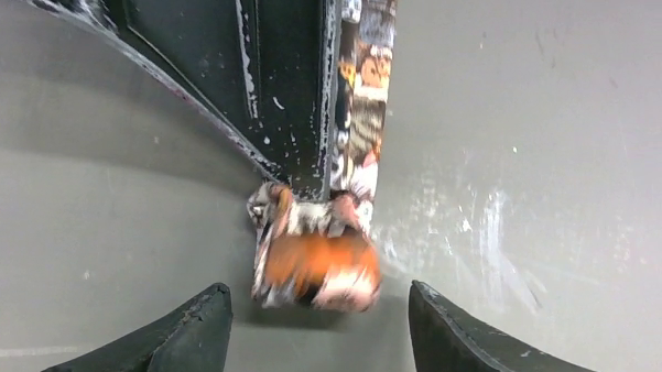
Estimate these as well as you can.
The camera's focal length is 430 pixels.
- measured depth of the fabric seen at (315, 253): 5.3 inches
